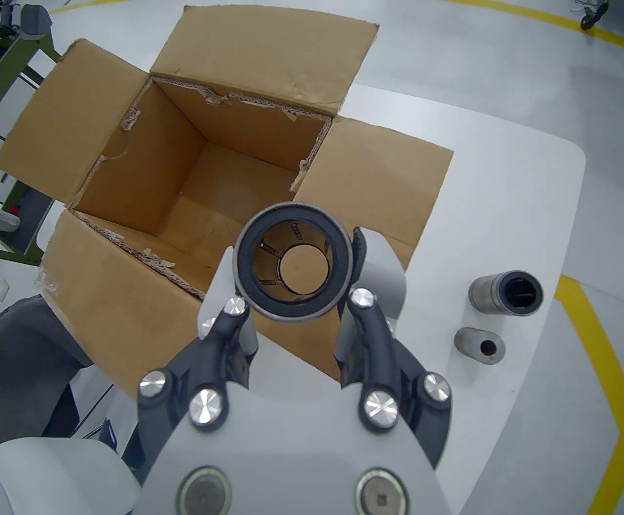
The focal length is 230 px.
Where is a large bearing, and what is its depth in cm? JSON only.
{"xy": [284, 227], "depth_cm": 11.1}
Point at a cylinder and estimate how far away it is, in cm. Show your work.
Location: (514, 292)
Edges: (504, 314), (507, 271)
Span in the image = sqrt((507 - 504)**2 + (314 - 271)**2) = 43 px
Physical span ~ 4.8 cm
Distance from the camera = focal length * physical span / span in the image = 230 * 4.8 / 43 = 25.7 cm
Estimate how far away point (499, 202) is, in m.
0.329
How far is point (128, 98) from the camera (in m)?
0.321
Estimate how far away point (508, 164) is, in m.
0.338
